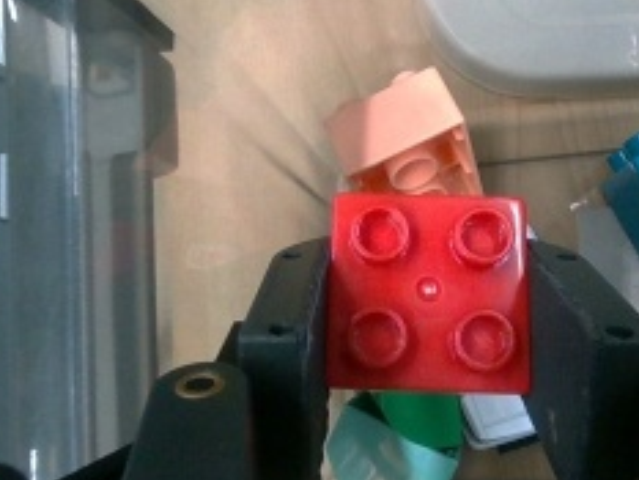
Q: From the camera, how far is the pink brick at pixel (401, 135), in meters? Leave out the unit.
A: 0.14
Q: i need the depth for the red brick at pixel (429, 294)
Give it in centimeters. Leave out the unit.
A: 10
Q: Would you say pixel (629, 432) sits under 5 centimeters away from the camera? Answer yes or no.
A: no
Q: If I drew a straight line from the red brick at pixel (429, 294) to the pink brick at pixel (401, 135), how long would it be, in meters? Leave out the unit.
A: 0.06
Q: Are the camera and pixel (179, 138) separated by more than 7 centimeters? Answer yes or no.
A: yes
